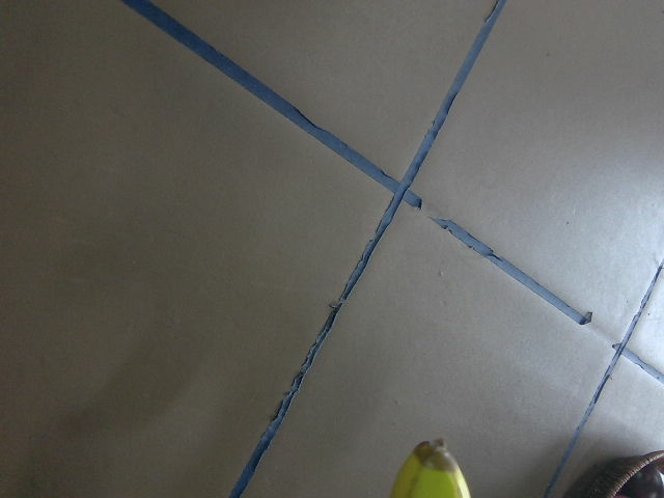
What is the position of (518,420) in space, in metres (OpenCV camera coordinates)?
(0.205, 0.187, 0.533)

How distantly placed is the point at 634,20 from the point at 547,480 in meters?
0.522

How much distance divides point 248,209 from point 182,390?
0.141m

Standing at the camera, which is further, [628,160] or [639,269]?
[639,269]

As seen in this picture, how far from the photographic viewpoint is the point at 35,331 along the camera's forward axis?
30.1 centimetres

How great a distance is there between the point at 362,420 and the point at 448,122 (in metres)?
0.272

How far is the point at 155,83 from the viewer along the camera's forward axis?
0.303 meters

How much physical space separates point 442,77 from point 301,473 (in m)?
0.355

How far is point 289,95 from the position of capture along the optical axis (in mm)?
343

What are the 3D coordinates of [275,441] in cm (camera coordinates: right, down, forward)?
(-4.7, 15.6, 39.7)

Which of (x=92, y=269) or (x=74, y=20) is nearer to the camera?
(x=74, y=20)

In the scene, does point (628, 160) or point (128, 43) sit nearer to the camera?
point (128, 43)

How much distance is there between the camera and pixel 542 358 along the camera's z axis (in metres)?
0.529

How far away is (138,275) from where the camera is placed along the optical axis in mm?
322

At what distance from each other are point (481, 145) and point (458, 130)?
0.031 metres

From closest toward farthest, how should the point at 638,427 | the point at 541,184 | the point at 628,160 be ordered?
the point at 541,184
the point at 628,160
the point at 638,427

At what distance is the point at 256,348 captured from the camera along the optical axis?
1.219ft

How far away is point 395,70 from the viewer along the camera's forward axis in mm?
377

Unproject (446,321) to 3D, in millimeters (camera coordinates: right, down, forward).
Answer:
(107, 65, 454)

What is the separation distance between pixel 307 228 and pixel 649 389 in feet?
1.842

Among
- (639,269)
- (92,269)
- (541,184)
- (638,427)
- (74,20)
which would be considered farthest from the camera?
(638,427)

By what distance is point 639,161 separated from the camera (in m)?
0.535

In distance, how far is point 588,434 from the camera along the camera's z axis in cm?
59.9
